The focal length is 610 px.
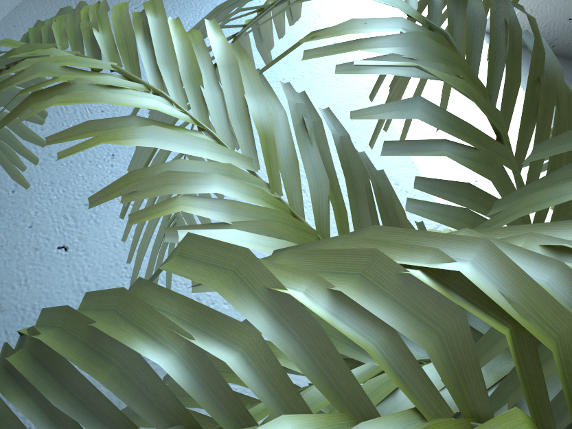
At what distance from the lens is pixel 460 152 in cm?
33

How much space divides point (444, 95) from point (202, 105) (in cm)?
23

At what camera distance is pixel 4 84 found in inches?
13.8

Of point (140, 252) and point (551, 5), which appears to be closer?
point (140, 252)

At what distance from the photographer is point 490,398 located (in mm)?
206

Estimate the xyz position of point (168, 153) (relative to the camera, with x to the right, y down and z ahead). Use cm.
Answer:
(-13, -7, 67)

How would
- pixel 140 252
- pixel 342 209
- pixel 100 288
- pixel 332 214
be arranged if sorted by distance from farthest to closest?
pixel 332 214 → pixel 100 288 → pixel 140 252 → pixel 342 209

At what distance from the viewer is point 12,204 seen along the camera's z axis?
98cm

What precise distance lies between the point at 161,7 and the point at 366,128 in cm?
98

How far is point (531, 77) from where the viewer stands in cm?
37

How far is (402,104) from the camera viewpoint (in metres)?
0.32

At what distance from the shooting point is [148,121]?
33cm

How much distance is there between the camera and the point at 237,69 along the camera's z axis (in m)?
0.35

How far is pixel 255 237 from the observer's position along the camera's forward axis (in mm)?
315

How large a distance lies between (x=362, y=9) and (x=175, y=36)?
139cm

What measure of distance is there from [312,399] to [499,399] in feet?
0.24

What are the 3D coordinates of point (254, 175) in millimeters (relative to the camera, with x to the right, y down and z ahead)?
(-18, -22, 346)

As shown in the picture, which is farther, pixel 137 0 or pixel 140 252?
pixel 137 0

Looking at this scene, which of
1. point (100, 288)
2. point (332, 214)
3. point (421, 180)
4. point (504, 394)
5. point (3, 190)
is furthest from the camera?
point (332, 214)

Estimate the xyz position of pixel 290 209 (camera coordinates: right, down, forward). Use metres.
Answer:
(0.00, 0.00, 0.35)

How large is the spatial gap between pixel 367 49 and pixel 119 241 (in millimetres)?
727

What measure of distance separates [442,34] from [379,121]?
11 cm

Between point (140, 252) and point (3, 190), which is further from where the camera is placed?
point (3, 190)
